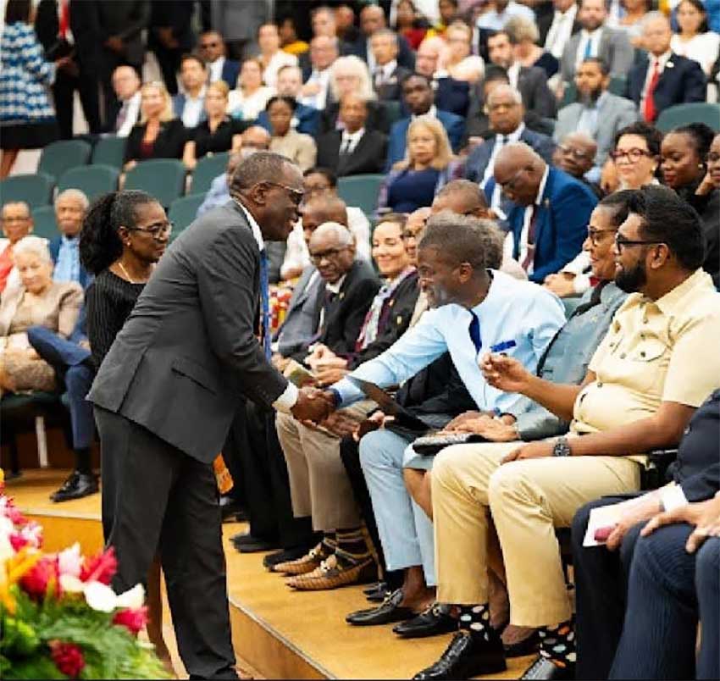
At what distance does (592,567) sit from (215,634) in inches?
50.4

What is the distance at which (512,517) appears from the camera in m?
6.03

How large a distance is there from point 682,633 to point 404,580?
236 centimetres

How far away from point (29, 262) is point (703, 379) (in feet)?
19.9

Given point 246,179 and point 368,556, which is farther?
point 368,556

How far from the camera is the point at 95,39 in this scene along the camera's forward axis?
61.4ft

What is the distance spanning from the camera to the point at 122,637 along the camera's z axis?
4338mm

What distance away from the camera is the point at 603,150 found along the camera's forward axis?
12.6 metres

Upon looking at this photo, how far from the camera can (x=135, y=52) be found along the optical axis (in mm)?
19082

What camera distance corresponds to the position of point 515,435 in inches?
264

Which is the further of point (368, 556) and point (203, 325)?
point (368, 556)

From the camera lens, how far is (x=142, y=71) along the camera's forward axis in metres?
19.7

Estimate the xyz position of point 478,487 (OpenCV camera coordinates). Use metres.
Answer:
(0.30, 0.37, 6.36)

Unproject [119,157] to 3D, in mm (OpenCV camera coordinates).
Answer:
(-1618, -1230, 17101)

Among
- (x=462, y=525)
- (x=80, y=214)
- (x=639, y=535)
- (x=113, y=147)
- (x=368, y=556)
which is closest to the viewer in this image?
(x=639, y=535)

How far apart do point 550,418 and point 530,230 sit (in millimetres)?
2899

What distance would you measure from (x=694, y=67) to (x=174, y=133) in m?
4.45

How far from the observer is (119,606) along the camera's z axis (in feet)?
14.6

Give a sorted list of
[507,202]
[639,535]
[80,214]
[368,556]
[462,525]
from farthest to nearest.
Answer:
1. [80,214]
2. [507,202]
3. [368,556]
4. [462,525]
5. [639,535]

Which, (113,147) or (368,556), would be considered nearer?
(368,556)

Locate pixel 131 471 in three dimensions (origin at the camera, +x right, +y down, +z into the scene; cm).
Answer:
(-57, 33, 636)

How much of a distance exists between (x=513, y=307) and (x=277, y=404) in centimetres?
78

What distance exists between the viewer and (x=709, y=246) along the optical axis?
7.90m
